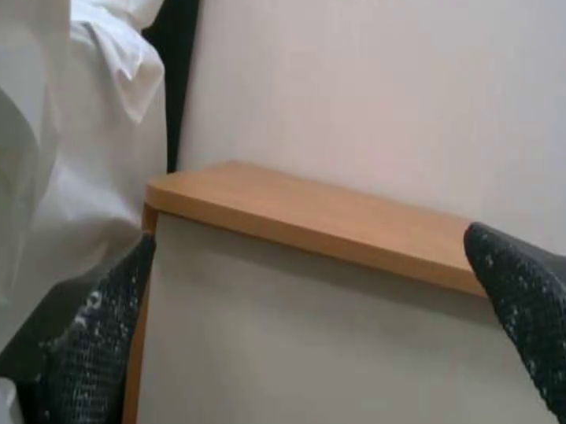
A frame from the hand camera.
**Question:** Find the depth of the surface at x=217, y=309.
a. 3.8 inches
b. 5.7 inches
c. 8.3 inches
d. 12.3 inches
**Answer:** d.

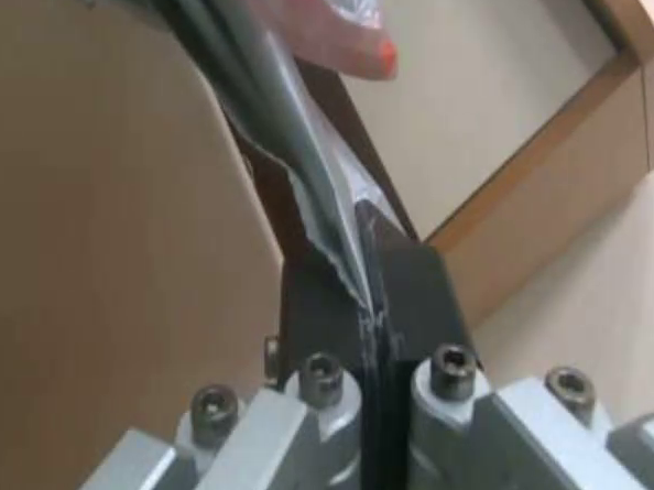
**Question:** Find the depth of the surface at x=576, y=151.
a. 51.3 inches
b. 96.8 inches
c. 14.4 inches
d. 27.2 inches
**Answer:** c.

